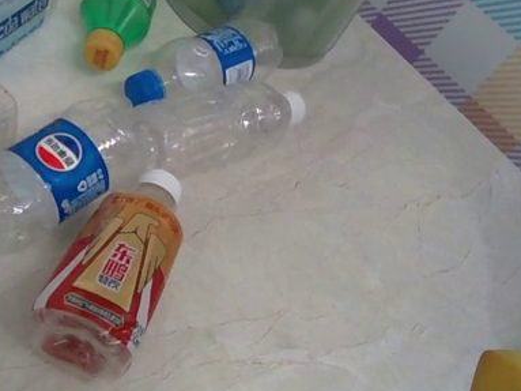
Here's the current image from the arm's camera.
From the point of view of a person staring straight into this camera, is the green bottle located at (117,6) toward their right or left?
=> Right
If a slot were cut just big enough for the yellow cap located at (102,51) to pass through lying flat, could the green bottle located at (117,6) also pass through it?
=> No
